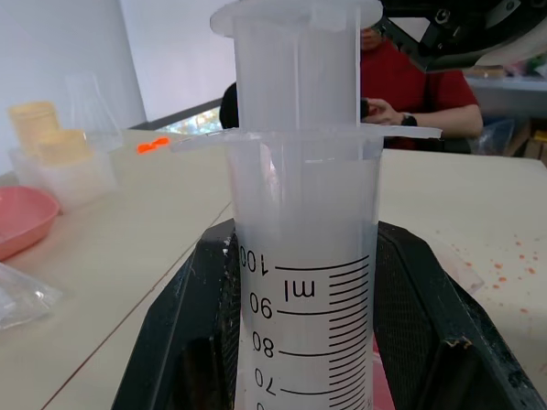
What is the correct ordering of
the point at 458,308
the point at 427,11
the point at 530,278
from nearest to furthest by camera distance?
the point at 458,308 < the point at 427,11 < the point at 530,278

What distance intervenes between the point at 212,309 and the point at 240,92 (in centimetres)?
4.7

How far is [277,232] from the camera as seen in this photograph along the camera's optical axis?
0.250 ft

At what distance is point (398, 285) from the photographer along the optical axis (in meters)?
0.073

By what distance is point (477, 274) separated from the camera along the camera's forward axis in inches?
12.66

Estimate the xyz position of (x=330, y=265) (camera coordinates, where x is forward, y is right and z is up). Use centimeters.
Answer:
(7.6, 1.2, -1.3)

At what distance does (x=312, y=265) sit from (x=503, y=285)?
1.003ft

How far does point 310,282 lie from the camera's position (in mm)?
77

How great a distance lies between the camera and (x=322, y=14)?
0.229 ft

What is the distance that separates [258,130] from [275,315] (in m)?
0.041

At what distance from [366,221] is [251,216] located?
25 millimetres

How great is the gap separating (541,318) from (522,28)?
250 millimetres

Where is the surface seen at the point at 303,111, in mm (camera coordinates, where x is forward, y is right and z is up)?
(74, 6, 19)

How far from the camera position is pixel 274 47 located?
0.236 ft

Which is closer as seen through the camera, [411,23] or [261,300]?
[261,300]

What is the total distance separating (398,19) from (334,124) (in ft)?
0.295

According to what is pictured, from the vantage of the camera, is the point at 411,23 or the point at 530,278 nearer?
the point at 411,23

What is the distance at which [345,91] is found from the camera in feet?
0.246

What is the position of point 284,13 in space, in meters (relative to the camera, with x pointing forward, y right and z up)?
(0.069, 0.002, 0.038)

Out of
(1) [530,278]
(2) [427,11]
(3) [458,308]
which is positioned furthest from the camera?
(1) [530,278]

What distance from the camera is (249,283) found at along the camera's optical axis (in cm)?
8.3

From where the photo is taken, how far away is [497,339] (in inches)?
2.42
